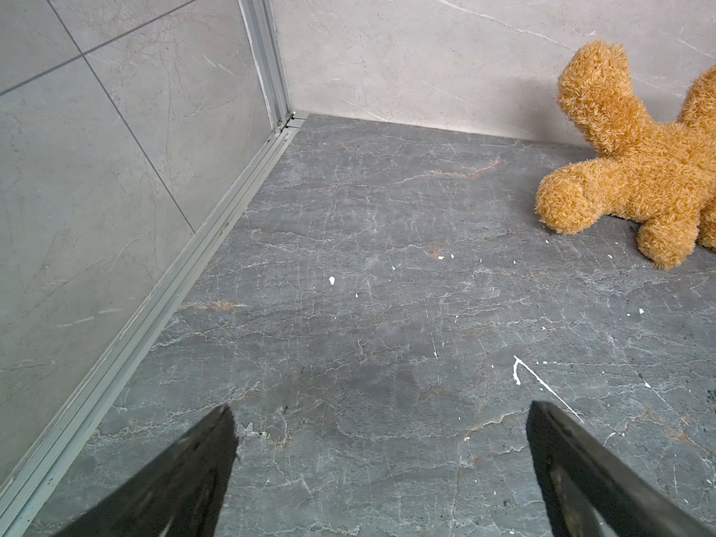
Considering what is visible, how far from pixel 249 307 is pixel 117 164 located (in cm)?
19.5

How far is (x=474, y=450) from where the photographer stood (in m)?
0.234

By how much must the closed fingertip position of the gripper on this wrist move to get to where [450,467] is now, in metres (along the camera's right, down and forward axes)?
(0.063, 0.095, 0.133)

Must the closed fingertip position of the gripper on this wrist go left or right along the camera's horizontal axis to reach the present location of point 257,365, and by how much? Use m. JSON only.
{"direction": "left", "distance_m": 0.099}

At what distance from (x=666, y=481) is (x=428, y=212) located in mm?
314

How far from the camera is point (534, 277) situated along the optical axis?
12.57 inches

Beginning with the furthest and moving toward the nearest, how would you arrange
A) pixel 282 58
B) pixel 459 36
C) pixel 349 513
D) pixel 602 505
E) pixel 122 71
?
pixel 282 58
pixel 459 36
pixel 122 71
pixel 349 513
pixel 602 505

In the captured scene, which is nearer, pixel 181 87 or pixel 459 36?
pixel 181 87

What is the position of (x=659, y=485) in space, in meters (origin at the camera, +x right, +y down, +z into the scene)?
(0.225, 0.151, 0.209)

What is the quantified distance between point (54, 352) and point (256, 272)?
0.188 metres

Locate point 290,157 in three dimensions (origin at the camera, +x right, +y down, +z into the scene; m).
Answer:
(-0.104, -0.165, 0.480)

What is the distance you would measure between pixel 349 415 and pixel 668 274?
0.375 meters

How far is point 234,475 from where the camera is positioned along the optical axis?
241mm

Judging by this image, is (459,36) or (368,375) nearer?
(368,375)

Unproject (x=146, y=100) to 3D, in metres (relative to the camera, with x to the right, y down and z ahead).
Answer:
(-0.232, -0.175, 0.348)

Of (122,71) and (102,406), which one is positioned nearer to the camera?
(102,406)

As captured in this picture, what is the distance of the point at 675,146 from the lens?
0.303m

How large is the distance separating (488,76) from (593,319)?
376mm

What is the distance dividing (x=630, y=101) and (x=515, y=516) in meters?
0.405

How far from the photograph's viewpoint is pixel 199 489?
8.9 centimetres

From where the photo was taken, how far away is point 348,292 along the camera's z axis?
0.327 m

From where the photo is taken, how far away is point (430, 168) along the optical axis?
1.447 ft

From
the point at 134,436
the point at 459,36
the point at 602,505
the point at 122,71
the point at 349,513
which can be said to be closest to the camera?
the point at 602,505

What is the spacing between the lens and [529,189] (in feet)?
1.318

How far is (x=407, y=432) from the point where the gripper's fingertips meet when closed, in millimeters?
171

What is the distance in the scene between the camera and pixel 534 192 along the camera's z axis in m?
0.398

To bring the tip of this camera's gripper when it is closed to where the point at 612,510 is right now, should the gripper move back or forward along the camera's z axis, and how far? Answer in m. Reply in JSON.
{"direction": "back", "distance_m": 0.039}
